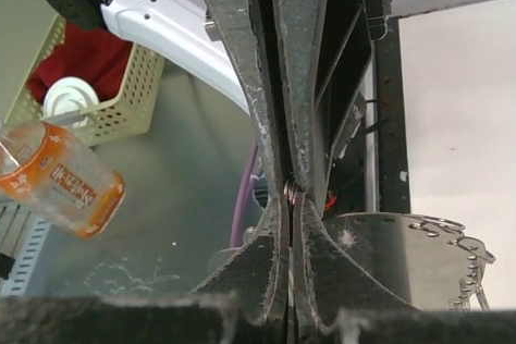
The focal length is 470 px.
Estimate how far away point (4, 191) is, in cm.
52.3
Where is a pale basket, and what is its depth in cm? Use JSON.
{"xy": [118, 117], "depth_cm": 66.9}
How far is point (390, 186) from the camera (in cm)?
52.4
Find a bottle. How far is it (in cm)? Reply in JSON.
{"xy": [47, 170], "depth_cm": 52.8}
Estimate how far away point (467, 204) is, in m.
0.481
